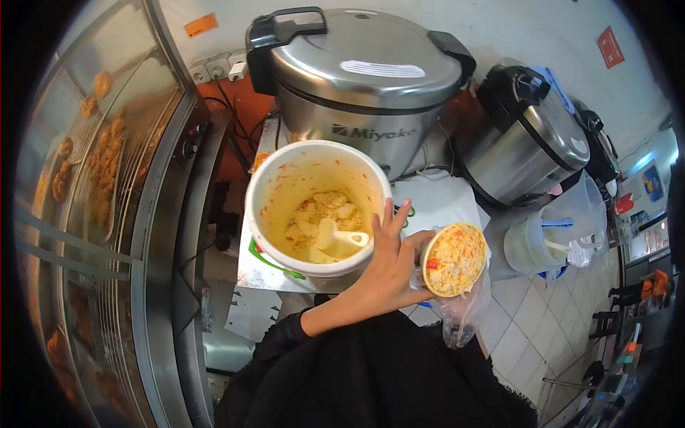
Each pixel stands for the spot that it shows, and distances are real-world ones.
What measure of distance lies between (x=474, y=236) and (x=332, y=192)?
0.33m

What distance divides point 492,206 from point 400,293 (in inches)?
22.15

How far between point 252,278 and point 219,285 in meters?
0.80

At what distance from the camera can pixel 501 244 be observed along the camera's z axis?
56.1cm

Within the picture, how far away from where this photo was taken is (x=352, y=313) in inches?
9.77

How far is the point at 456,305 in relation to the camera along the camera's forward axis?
0.789ft

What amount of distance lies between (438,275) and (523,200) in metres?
0.50

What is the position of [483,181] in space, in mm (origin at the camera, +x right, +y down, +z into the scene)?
(387, -98, 551)

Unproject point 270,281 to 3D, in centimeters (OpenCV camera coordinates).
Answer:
(-19.4, 16.2, 49.0)

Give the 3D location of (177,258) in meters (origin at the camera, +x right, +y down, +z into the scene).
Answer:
(-0.474, 0.121, 0.457)

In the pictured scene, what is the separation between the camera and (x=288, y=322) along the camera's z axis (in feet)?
0.98

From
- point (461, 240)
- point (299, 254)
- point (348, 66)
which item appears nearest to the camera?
point (461, 240)

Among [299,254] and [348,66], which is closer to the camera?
[348,66]

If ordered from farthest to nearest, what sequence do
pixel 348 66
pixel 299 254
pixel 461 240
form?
1. pixel 299 254
2. pixel 348 66
3. pixel 461 240

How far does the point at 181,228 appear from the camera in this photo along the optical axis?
48.7cm

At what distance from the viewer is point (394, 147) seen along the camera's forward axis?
0.47 m

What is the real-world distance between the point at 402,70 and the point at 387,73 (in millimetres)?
27

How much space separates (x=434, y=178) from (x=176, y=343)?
896 mm

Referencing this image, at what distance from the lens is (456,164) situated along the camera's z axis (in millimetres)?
624

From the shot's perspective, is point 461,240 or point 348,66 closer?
point 461,240

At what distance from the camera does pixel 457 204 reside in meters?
0.59

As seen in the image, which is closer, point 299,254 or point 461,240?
point 461,240

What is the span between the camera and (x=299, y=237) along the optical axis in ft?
1.59
